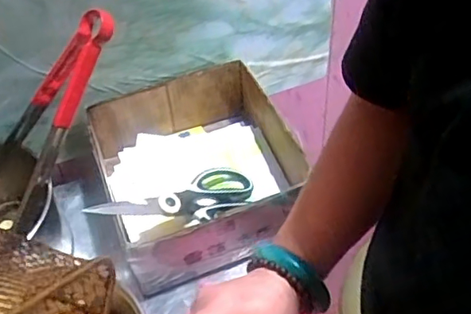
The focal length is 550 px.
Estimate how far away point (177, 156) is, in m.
0.599
